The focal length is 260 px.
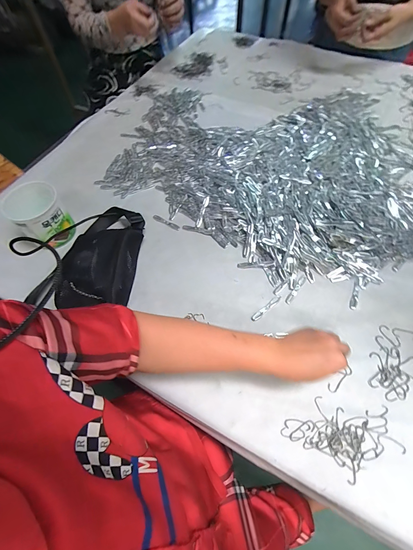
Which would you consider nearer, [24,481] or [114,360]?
[24,481]

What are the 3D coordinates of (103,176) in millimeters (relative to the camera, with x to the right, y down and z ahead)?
(-250, -231, 659)

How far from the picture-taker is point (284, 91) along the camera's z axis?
0.876 metres

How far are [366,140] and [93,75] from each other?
3.136ft

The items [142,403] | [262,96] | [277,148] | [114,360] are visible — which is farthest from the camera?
[262,96]

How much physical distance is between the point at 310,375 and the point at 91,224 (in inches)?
19.54

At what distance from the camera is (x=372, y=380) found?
39.6 centimetres

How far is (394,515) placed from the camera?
0.304 meters

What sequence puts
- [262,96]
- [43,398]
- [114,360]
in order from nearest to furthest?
[43,398], [114,360], [262,96]

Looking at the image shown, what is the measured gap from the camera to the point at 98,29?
84.5 centimetres

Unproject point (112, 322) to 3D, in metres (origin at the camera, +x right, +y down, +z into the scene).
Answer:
(-0.109, 0.056, 0.295)

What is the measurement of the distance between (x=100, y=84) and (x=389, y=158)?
1012mm

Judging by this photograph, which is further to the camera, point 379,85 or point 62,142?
point 379,85

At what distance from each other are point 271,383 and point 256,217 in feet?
1.049

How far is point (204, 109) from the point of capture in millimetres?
822

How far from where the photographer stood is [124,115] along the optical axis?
811 mm

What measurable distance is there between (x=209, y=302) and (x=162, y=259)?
13.9cm

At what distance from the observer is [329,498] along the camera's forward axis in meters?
0.316

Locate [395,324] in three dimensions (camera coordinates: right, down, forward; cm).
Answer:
(32.1, 8.8, 44.6)

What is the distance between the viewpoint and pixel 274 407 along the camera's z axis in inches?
14.86

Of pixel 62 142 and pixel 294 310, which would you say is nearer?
pixel 294 310

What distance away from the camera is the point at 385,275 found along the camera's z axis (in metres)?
0.496

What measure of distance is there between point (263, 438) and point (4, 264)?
2.072 feet
